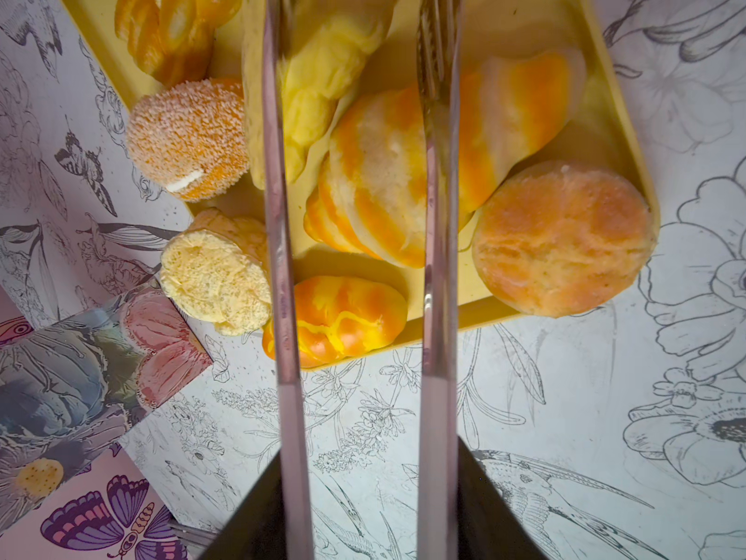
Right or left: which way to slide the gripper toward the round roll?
right
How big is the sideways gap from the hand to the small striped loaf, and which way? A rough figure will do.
left 2 cm
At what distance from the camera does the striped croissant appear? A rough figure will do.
~14 cm
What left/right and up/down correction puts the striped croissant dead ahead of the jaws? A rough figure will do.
right 0 cm and up 6 cm
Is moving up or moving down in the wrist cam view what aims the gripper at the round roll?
up
